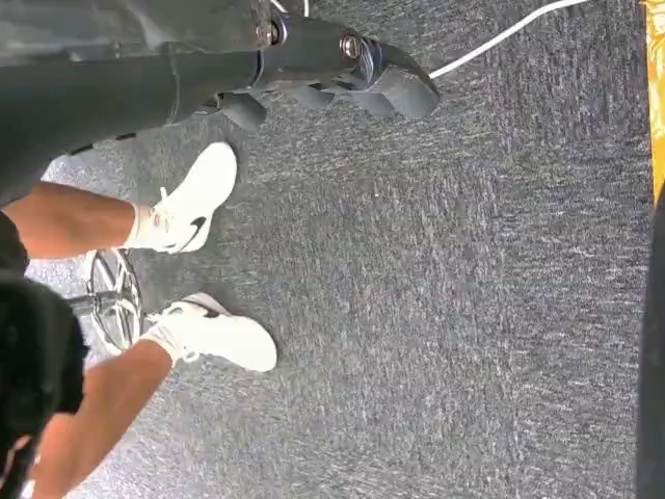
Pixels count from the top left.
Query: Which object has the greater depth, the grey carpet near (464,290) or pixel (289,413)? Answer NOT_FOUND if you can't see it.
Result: Pixel (289,413)
